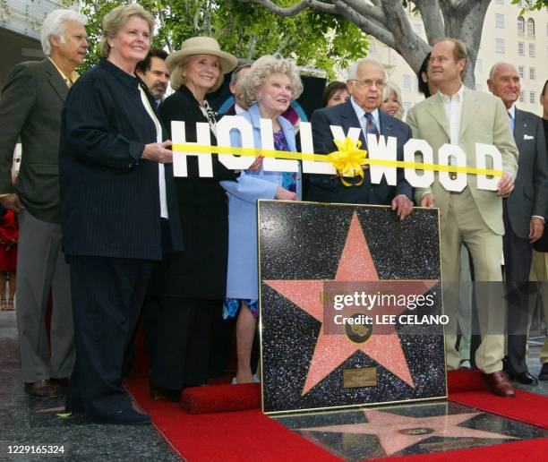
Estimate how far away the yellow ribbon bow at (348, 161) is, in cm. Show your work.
Edge pixels: (347, 136), (347, 187)
Physical size: about 27.8 cm
Size in pixels = 187 - 136 = 51 px
Focal length: about 710 px
Distance = focal length * physical size / size in pixels = 710 * 27.8 / 51 = 387.0 cm
